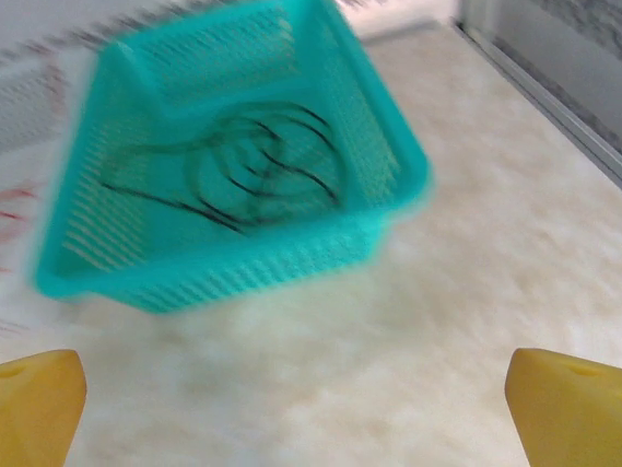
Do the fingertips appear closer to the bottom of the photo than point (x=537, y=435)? no
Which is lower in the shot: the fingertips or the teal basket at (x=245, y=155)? the fingertips
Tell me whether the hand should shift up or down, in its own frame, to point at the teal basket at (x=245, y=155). down
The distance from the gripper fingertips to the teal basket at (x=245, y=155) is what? roughly 38.3cm
